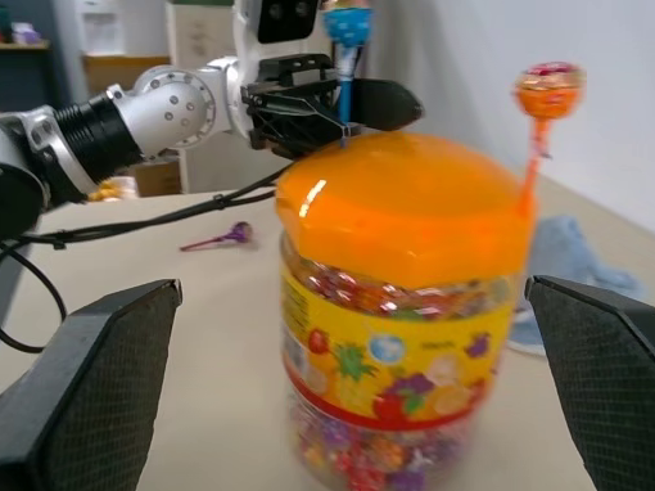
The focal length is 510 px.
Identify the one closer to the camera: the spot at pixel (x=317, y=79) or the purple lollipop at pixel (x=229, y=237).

the spot at pixel (x=317, y=79)

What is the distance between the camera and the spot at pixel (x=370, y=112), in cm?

31.0 cm

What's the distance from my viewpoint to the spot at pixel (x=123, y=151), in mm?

357 mm

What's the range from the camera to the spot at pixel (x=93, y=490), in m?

0.065 m

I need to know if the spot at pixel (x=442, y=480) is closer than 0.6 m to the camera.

yes

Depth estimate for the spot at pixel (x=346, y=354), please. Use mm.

260 mm

